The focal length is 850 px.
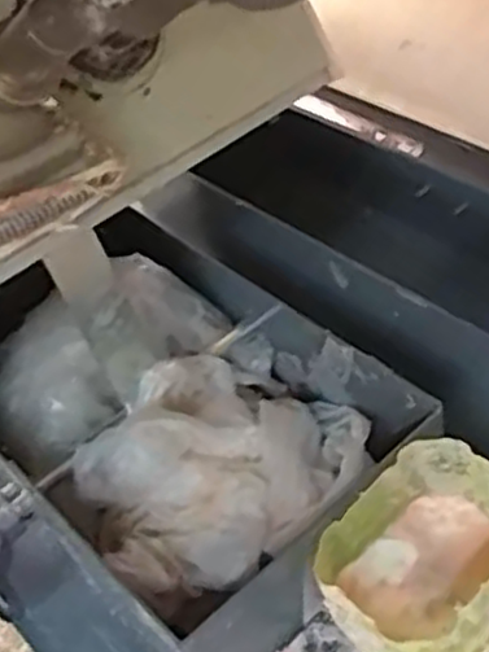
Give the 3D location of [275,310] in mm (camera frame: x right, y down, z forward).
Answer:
(19, -9, 518)

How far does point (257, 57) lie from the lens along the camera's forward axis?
313 millimetres

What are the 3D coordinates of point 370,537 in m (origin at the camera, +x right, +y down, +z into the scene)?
(0.060, 0.102, 0.403)

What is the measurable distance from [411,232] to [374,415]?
0.825 ft

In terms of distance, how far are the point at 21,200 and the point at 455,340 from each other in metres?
0.256

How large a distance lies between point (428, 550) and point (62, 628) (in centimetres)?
21.2

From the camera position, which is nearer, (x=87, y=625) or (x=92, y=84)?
(x=92, y=84)

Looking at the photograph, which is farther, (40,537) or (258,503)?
(40,537)

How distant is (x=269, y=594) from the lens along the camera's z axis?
390 millimetres

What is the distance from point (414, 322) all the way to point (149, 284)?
15.6 centimetres

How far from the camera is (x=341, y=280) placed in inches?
19.24

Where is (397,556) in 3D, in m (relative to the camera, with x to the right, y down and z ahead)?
(0.073, 0.111, 0.400)

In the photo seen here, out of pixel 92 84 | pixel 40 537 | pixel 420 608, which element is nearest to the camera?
pixel 92 84

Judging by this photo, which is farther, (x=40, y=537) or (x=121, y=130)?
(x=40, y=537)

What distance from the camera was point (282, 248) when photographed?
52.2 centimetres

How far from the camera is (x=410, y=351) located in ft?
1.573

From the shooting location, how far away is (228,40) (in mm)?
311

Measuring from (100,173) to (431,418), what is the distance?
20.8 cm

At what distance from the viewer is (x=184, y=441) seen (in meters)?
0.445

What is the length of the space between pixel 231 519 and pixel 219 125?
21.0cm

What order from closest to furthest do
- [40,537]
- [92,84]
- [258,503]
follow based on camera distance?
[92,84], [258,503], [40,537]

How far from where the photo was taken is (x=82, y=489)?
0.455 m
